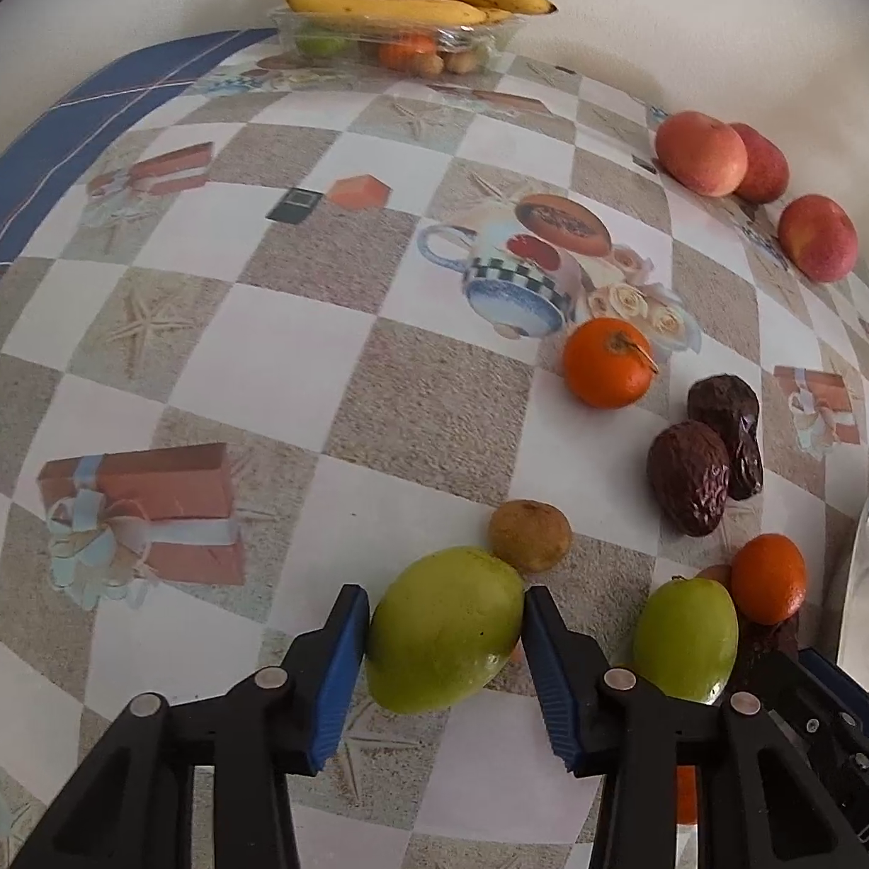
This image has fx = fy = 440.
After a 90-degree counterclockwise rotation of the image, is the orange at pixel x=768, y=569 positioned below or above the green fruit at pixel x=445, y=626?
above

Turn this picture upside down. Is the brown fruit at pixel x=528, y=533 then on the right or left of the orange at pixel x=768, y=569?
right

